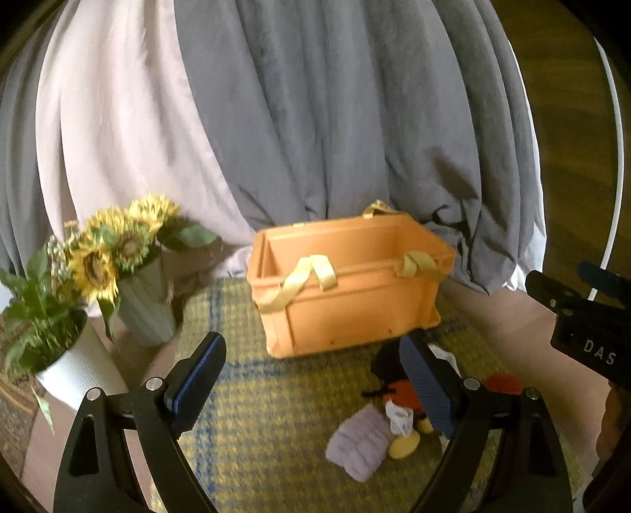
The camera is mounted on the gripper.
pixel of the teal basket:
no teal basket in view
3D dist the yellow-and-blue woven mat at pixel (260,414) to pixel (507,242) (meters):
0.520
